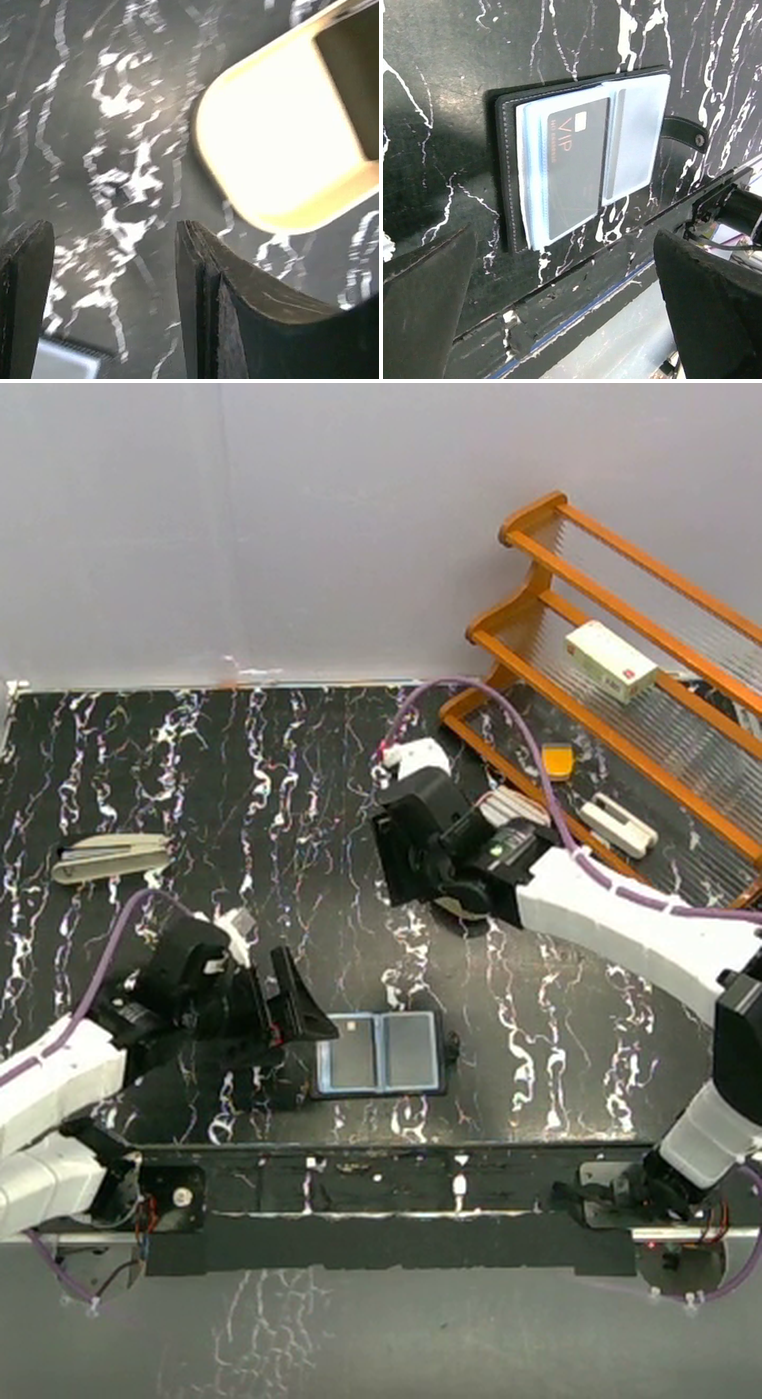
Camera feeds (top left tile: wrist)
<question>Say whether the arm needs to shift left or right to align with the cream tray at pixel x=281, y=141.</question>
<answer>It's right for the cream tray at pixel x=281, y=141.</answer>
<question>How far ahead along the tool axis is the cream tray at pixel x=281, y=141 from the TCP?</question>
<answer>The cream tray at pixel x=281, y=141 is 4.4 in ahead.</answer>
